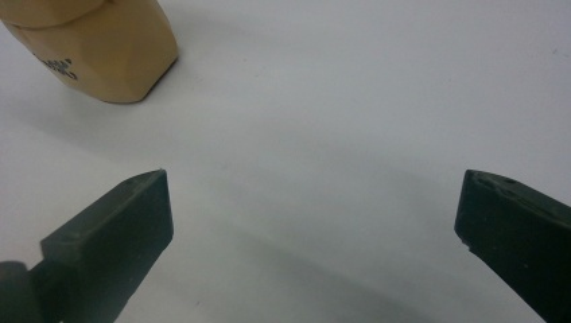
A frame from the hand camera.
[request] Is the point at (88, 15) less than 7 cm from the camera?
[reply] no
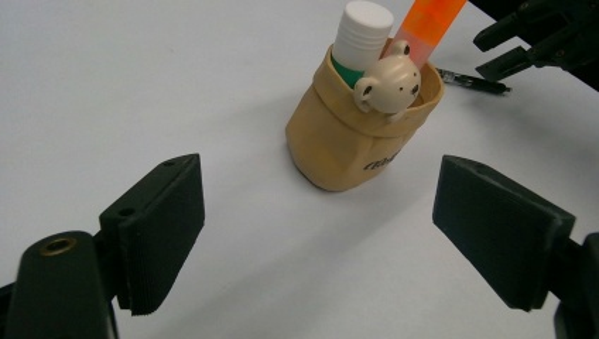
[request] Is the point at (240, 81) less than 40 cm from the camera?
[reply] yes
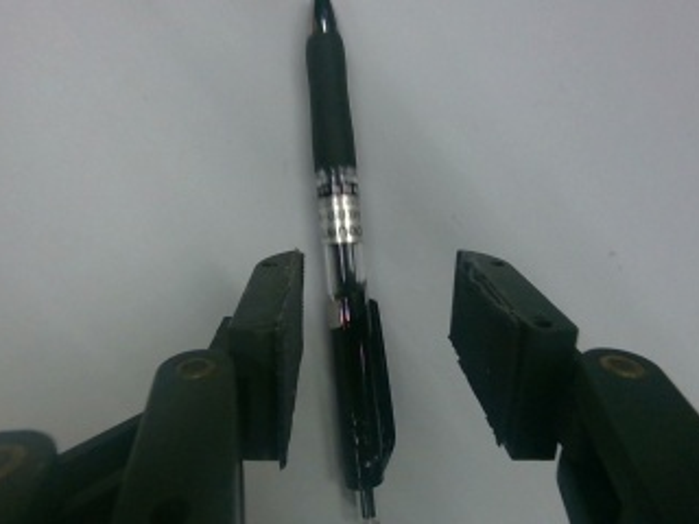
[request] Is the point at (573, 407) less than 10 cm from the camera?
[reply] yes
